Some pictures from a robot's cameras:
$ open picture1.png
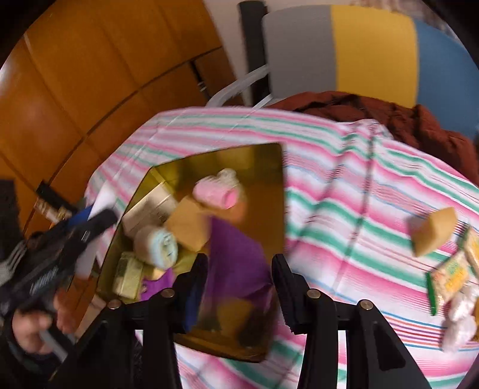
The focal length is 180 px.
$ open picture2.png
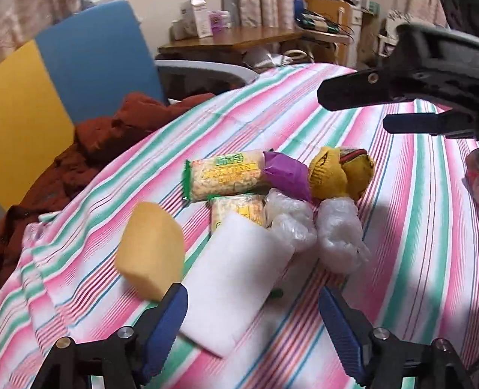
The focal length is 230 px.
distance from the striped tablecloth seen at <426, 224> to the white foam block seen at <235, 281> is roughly 8.8 in
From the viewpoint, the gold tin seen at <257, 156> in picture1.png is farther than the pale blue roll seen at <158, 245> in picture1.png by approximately 2.5 in.
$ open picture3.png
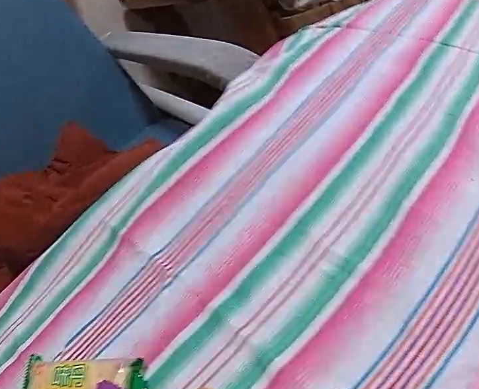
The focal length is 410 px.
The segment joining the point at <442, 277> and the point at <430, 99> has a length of 6.4 in.
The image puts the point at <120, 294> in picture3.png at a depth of 11.6 in.
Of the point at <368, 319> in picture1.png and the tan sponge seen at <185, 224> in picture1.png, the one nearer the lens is the point at <368, 319> in picture1.png.
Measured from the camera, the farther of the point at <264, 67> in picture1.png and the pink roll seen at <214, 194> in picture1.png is the point at <264, 67> in picture1.png.
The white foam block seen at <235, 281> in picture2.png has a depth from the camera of 6.0 in.
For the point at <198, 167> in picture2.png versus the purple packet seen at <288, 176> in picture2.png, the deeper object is the point at <198, 167> in picture2.png.
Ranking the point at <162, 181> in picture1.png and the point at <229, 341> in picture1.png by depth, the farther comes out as the point at <162, 181> in picture1.png.
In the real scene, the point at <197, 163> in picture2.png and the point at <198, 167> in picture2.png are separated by 0.3 in, point to point.
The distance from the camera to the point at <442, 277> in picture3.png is 8.2 in.
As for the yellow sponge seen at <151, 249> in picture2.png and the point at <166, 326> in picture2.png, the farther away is the yellow sponge seen at <151, 249> in picture2.png.
